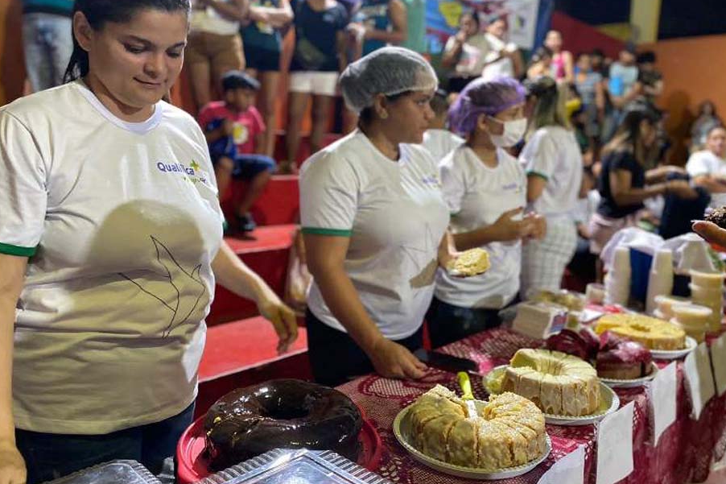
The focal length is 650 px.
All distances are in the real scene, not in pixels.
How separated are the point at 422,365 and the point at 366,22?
462 cm

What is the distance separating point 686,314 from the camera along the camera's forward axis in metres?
2.20

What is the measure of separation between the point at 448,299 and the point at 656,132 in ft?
8.89

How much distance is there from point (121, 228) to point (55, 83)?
265 centimetres

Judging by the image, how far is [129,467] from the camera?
3.07ft

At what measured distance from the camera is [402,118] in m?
1.99

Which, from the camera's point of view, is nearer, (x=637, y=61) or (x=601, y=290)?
(x=601, y=290)

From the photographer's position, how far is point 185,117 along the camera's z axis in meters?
1.46

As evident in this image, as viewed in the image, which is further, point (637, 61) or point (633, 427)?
point (637, 61)

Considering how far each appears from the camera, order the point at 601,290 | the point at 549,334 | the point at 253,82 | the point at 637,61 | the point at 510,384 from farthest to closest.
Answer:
the point at 637,61, the point at 253,82, the point at 601,290, the point at 549,334, the point at 510,384

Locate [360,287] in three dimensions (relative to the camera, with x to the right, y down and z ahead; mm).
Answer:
(-9, 143, 2028)

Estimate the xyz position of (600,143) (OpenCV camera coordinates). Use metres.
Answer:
(3.37, -1.39, 9.28)

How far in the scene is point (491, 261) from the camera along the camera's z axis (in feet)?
8.74

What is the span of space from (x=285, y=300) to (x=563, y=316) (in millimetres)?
2235

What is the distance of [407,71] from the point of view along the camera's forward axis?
1.97 m

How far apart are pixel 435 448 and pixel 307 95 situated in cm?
465

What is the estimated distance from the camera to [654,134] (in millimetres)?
4471

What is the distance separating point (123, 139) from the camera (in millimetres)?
1272

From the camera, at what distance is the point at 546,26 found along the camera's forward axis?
385 inches

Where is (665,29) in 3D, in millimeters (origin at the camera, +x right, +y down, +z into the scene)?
(5341, -3754, 11578)

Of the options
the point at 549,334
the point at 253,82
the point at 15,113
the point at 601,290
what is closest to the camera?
the point at 15,113

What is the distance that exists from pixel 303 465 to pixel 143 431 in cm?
61

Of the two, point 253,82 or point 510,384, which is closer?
point 510,384
